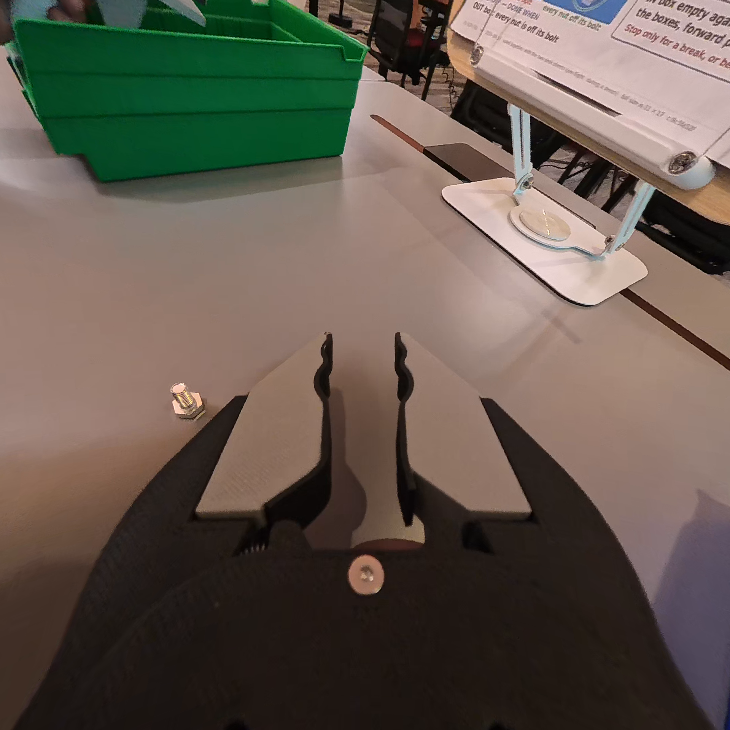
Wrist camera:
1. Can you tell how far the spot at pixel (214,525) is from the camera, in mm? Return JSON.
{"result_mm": 61}
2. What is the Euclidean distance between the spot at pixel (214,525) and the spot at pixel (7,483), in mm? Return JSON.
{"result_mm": 155}
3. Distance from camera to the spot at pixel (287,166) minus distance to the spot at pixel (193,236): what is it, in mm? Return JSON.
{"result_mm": 98}
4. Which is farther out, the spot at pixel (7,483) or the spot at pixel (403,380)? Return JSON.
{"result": "spot at pixel (7,483)"}
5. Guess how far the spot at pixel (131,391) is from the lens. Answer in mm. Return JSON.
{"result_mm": 173}
